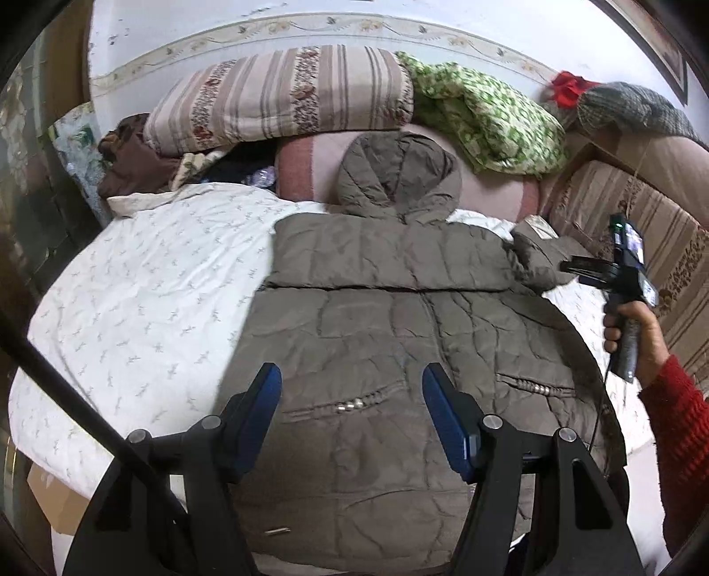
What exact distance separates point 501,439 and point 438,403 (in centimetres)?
2.9

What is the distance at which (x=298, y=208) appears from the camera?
2.045 feet

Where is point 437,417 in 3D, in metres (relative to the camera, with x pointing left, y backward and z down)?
(-0.030, -0.089, 0.043)

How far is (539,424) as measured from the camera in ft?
0.780

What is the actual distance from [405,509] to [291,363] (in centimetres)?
19.9

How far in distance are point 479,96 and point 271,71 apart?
54.4 cm

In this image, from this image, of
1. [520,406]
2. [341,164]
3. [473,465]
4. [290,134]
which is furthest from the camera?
[290,134]

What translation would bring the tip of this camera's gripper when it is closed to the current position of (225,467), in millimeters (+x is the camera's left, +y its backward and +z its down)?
(34, 73, 11)

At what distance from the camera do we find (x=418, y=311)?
1.245 feet

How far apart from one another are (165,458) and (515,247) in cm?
62.2

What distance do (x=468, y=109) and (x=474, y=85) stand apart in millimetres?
82

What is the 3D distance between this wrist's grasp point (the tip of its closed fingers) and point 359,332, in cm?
20.9

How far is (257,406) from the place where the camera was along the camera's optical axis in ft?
0.279

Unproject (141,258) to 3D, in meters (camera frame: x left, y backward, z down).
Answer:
(0.461, -0.459, -0.084)

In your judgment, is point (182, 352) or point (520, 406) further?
point (182, 352)

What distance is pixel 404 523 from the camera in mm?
172

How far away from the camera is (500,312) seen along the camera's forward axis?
1.247 ft

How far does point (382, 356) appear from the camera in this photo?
0.310m

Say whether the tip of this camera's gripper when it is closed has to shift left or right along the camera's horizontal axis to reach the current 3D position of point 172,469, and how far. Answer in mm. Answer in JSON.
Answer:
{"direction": "left", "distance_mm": 54}

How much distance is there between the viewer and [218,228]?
53.5 centimetres

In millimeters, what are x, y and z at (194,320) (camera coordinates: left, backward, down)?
(237, -359, 35)

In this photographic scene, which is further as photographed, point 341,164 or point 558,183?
point 558,183

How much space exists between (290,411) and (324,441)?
0.155 ft

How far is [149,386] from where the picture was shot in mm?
268

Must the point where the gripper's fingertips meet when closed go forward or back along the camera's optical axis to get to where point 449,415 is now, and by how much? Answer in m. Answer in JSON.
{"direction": "back", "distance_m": 0.051}

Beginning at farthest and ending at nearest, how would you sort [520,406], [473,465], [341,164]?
[341,164] → [520,406] → [473,465]

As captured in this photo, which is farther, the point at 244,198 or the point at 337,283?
the point at 244,198
